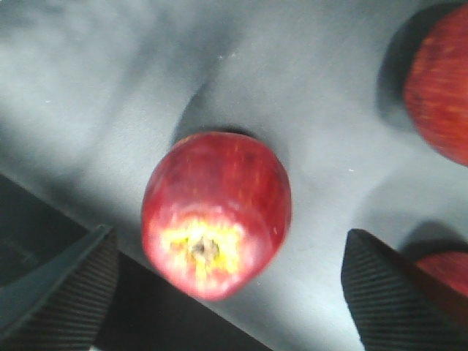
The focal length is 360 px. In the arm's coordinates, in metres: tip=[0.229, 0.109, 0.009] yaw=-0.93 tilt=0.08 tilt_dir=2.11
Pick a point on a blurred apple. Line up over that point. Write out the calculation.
Blurred apple: pixel (217, 212)
Where the gripper would land: (242, 202)
Error right in the picture: about -0.010 m
Error up in the picture: about -0.004 m
Picture right, in the arm's axes = (cos(yaw), sin(yaw)) = (cos(-0.93), sin(-0.93)) = (0.598, -0.802)
Picture up, in the arm's axes = (-sin(yaw), cos(yaw)) = (0.802, 0.598)
Move = error right * picture right + error up * picture up = -0.010 * (0.598, -0.802) + (-0.004) * (0.802, 0.598) = (-0.009, 0.006) m
New position = tip + move = (0.229, 0.109) + (-0.009, 0.006) = (0.220, 0.115) m
Distance to move = sqrt((-0.009)^2 + 0.006^2) = 0.011 m
Lined up before moving (within 0.02 m)? 0.011 < 0.02, so yes
